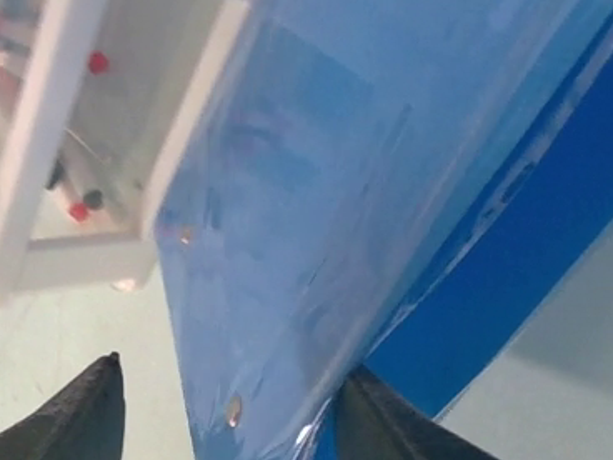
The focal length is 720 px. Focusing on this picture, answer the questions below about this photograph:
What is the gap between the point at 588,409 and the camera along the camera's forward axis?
0.630 feet

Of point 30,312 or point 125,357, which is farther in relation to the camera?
point 30,312

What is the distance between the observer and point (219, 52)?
26.3cm

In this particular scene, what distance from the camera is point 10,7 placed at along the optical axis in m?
0.208

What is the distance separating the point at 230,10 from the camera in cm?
25.3

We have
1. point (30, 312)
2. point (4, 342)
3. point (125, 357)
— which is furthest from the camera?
point (4, 342)

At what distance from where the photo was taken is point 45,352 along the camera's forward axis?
1.290 feet

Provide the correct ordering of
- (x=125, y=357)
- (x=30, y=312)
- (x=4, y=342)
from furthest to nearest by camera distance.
(x=4, y=342) > (x=30, y=312) > (x=125, y=357)

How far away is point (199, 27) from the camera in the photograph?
0.261 meters

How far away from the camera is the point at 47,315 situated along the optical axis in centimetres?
38.8

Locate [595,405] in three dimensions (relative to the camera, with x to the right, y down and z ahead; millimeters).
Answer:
(75, 46, 191)

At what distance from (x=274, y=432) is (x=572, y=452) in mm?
96

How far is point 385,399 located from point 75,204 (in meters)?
0.234

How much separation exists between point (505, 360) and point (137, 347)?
18.5 cm

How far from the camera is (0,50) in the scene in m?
0.219

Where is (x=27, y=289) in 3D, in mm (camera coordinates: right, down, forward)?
(-111, 23, 275)

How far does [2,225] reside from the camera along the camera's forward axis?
246 millimetres

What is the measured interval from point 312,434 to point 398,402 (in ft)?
0.084

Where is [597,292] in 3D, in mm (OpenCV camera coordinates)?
(73, 16, 190)

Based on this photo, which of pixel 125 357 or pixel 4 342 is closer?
pixel 125 357

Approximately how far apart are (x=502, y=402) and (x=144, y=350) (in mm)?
177
